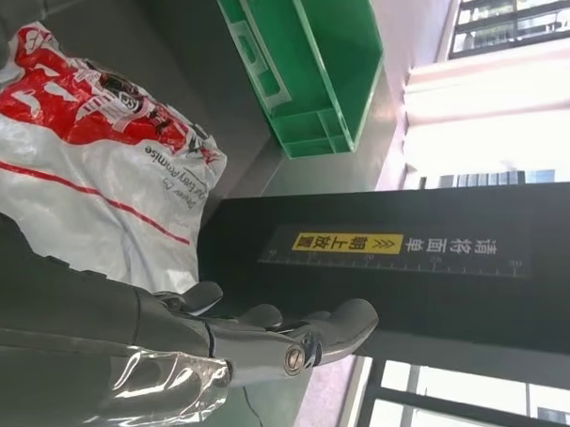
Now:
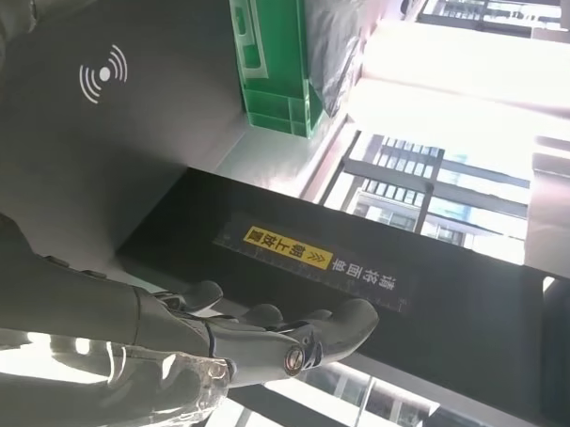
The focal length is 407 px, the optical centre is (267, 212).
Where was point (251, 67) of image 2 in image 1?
[272, 94]
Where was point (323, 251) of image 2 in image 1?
[390, 235]
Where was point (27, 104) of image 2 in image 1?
hidden
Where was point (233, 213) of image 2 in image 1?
[277, 227]
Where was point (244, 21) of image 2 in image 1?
[251, 49]
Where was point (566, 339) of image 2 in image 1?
out of view
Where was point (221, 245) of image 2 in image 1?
[267, 262]
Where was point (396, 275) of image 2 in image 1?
[496, 236]
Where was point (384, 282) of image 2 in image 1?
[481, 248]
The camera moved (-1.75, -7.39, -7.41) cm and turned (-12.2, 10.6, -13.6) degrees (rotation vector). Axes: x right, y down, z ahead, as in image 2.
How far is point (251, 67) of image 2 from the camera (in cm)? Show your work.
In image 1: (272, 94)
Lens distortion: small
Corrected for the turn = (272, 94) rotated by (12.2, -10.6, 13.6) degrees = (235, -13)
Parallax in y = -13 - 67 = -80 px
Pixels from centre = -13 - 212 = -225 px
Depth = (focal length * move down - pixels from centre * move ahead) / parallax = (407 * (-7.39) - (-225) * (-7.41)) / (-80) = (-3007.73 - 1667.25) / (-80) = -4674.98 / (-80) = 58.4 cm
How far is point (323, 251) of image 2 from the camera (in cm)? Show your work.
In image 1: (390, 235)
Lens distortion: small
Corrected for the turn = (390, 235) rotated by (12.2, -10.6, 13.6) degrees = (314, 168)
Parallax in y = 168 - 251 = -83 px
Pixels from centre = 168 - 212 = -44 px
Depth = (focal length * move down - pixels from centre * move ahead) / parallax = (407 * (-7.39) - (-44) * (-7.41)) / (-83) = (-3007.73 - 326.04) / (-83) = -3333.77 / (-83) = 40.2 cm
